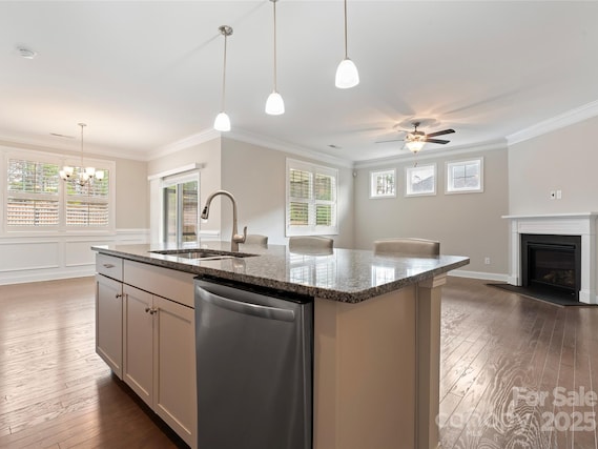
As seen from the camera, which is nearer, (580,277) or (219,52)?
(219,52)

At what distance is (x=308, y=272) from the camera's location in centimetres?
113

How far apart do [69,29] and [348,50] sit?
7.79 feet

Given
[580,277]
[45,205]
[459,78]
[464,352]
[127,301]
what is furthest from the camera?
[45,205]

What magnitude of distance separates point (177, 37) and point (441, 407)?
3.40 m

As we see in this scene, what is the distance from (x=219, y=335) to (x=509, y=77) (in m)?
4.05

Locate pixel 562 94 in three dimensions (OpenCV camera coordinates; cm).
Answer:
(327, -162, 398)

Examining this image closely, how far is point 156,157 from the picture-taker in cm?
671

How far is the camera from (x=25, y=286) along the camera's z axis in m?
5.05

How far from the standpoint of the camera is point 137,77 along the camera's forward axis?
10.7 ft

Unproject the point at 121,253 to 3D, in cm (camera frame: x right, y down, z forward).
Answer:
(-110, 18, 185)

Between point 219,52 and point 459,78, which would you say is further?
point 459,78

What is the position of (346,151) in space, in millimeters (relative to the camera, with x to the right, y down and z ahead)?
(1032, -1610, 6871)

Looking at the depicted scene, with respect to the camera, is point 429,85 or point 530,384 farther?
point 429,85

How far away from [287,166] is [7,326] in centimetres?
477

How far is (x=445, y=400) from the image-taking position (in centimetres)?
199

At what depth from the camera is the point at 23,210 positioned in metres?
5.36

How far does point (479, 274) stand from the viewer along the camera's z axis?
6.25 meters

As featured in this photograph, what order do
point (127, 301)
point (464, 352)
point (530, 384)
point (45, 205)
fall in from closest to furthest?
point (127, 301)
point (530, 384)
point (464, 352)
point (45, 205)

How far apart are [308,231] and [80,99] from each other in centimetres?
456

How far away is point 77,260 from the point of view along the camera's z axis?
595 centimetres

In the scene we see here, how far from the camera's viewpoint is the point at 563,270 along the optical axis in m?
4.93

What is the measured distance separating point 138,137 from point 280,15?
4.28 metres
